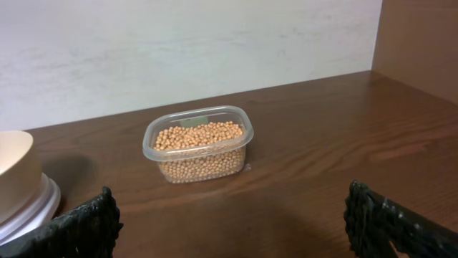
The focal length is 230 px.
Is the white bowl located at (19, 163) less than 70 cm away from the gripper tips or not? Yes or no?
Yes
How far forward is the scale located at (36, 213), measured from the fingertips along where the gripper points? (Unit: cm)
14.9 cm
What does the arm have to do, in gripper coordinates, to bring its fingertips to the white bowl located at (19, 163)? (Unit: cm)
Left by 24.4 cm, down by 7.9 cm, forward by 15.4 cm
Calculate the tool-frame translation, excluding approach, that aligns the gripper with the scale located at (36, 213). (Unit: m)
Left by 0.246 m, down by 0.152 m
